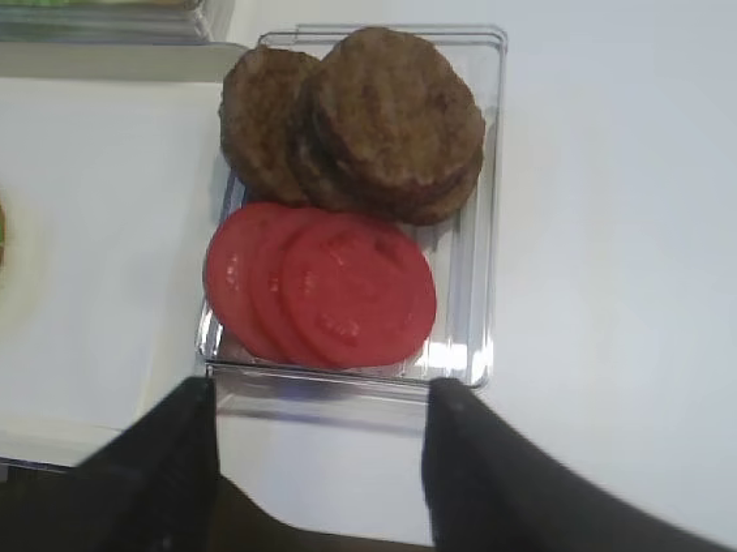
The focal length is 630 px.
- sideways and up-down TCP shift to the patty at [262, 84] (m; count right and down as positive): [-0.029, -0.047]
- fingertip plane to the patty at [262, 84] (m): 0.239
- the red slice at [359, 290] side-to-side offset from the fingertips (m; count right as positive): 0.019
- the red slice at [359, 290] forward offset from fingertips along the gripper's axis (m): 0.187
